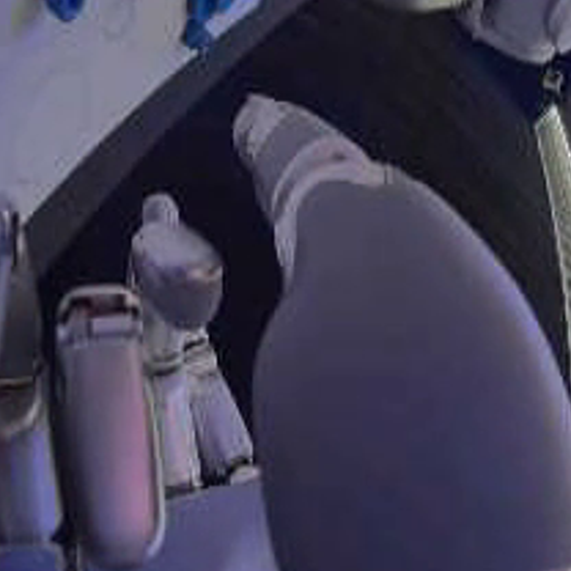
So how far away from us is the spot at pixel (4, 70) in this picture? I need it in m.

approx. 0.110 m

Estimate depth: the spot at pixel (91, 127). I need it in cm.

approx. 21.6 cm

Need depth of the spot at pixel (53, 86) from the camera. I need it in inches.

approx. 5.9 in

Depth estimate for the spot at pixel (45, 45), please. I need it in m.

approx. 0.125 m

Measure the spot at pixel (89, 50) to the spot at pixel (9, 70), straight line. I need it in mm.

approx. 57 mm

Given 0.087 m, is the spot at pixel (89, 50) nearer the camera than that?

nope

